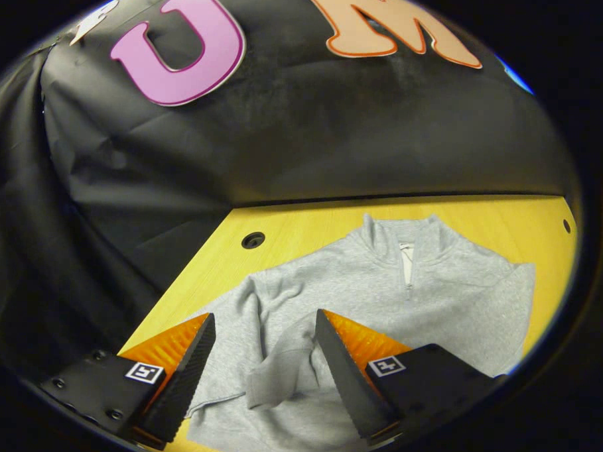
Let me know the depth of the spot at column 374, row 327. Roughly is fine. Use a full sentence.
The range from the camera to the spot at column 374, row 327 is 23 cm.
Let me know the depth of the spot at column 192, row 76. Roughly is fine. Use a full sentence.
The range from the camera to the spot at column 192, row 76 is 24 cm.
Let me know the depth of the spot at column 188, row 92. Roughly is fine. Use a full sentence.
The range from the camera to the spot at column 188, row 92 is 27 cm.
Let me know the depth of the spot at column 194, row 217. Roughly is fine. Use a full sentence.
The range from the camera to the spot at column 194, row 217 is 49 cm.
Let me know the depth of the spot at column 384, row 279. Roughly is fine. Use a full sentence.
The range from the camera to the spot at column 384, row 279 is 29 cm.
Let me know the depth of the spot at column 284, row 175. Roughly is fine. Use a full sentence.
The range from the camera to the spot at column 284, row 175 is 42 cm.
